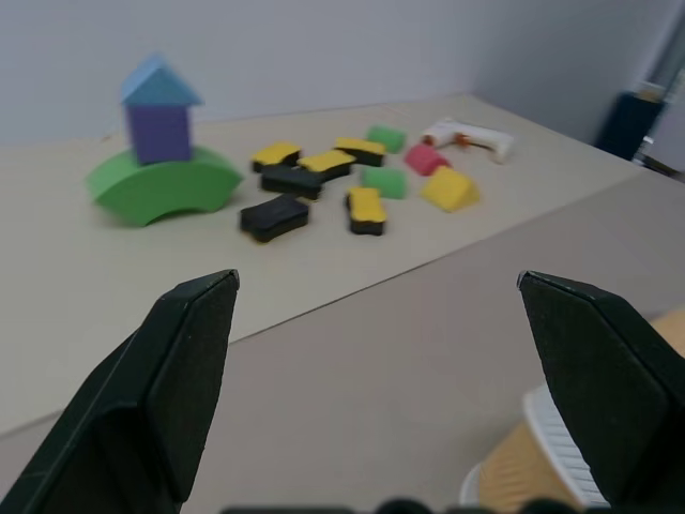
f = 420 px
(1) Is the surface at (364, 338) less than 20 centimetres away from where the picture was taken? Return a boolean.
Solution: False
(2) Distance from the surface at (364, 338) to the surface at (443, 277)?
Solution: Roughly 12 centimetres.
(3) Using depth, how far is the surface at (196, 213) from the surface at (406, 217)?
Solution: Roughly 22 centimetres.
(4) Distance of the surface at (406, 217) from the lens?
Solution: Roughly 47 centimetres.
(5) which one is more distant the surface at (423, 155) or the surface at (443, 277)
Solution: The surface at (423, 155).
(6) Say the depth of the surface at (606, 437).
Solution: Roughly 7 centimetres.
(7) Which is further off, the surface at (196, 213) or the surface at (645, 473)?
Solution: The surface at (196, 213).
